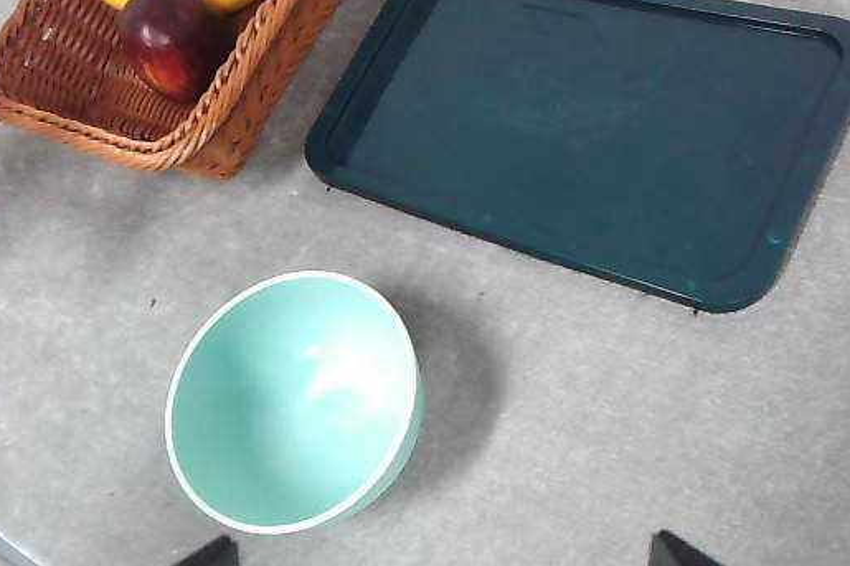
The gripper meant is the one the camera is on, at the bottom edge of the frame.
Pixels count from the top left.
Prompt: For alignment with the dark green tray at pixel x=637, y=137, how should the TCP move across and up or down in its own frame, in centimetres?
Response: The alignment correction needed for the dark green tray at pixel x=637, y=137 in gripper coordinates is 9.8 cm to the right and 4.9 cm up.

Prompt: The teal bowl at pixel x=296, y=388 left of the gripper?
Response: Yep.

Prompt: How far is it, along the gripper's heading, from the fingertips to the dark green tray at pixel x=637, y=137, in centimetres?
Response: About 29.3 cm.

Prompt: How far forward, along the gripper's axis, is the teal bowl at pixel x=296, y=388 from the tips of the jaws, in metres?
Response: Still 0.251 m.

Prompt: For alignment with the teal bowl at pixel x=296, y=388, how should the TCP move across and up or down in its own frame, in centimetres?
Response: The sideways and vertical offset from the gripper's axis to the teal bowl at pixel x=296, y=388 is 7.6 cm to the left and 7.1 cm down.

